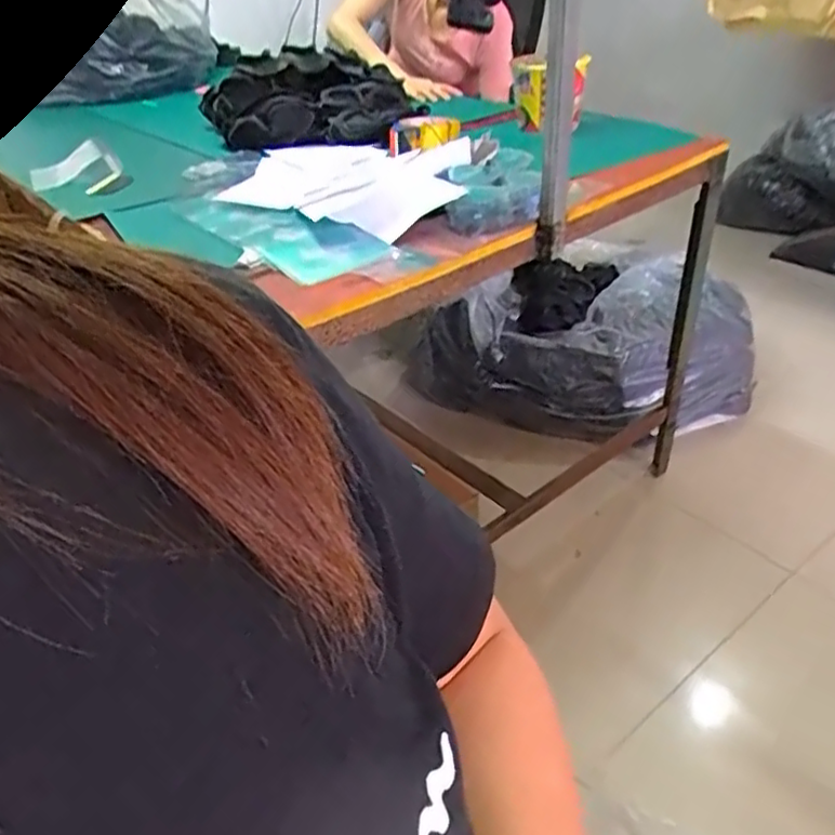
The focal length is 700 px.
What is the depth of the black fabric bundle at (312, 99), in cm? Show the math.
Edge pixels: (207, 119), (425, 106)
True span ≈ 39.8 cm
Span in pixels = sqrt((425 - 207)^2 + (119 - 106)^2) = 218 px
Distance from the camera = focal length * true span / span in pixels = 700 * 39.8 / 218 = 127.8 cm
